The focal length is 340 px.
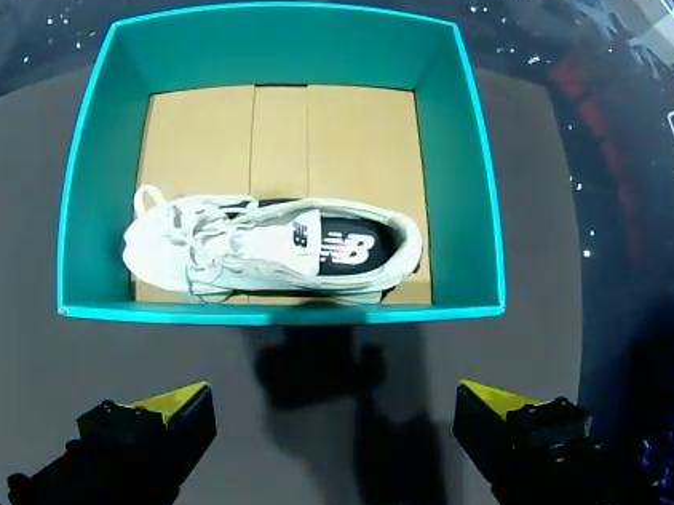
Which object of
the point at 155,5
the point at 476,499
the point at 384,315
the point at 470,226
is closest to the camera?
the point at 384,315

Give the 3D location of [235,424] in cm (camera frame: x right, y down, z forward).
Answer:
(-11.5, 19.4, 33.7)

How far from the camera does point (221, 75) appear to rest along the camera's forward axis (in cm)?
36.1

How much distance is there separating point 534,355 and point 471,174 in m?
0.286

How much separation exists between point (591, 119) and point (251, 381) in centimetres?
74.6

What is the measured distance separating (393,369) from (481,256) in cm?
17.2

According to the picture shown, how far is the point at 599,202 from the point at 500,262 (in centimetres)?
40.6

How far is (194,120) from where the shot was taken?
37.2cm

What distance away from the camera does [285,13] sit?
0.906 ft

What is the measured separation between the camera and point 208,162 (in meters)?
0.368

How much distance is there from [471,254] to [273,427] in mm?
282

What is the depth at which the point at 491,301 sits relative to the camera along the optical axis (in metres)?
0.264

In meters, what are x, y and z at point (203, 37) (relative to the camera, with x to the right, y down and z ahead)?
(-0.142, -0.234, 0.293)

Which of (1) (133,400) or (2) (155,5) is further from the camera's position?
(2) (155,5)

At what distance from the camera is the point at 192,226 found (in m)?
0.275

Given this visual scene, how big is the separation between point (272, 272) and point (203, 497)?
1.033 feet

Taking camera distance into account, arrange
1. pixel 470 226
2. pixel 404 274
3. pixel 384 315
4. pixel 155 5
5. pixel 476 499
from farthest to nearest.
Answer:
pixel 155 5
pixel 476 499
pixel 470 226
pixel 404 274
pixel 384 315

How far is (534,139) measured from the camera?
0.456m

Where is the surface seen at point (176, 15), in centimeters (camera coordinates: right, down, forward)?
(-16.0, -24.1, 25.1)

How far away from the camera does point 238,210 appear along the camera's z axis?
29.4 cm

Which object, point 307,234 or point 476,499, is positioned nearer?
point 307,234

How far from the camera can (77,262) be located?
0.747ft

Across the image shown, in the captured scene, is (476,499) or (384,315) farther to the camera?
(476,499)
